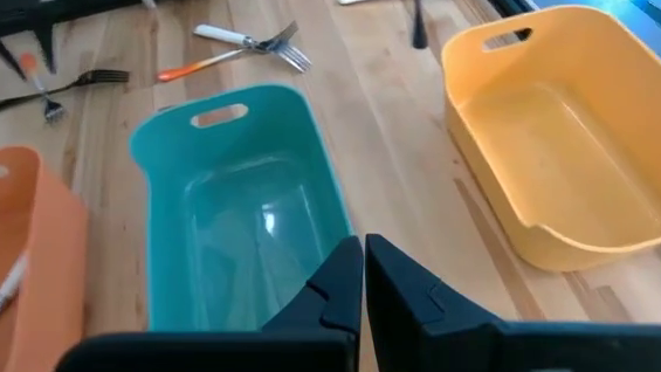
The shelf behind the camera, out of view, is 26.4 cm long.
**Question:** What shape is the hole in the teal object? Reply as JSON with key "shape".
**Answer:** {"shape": "rounded oblong"}

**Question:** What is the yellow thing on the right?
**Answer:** It is an empty open-topped bin.

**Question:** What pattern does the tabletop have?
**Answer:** The tabletop has a light wood grain pattern.

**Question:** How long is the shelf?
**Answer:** 26.4 cm

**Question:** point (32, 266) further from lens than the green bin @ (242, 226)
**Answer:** Nope

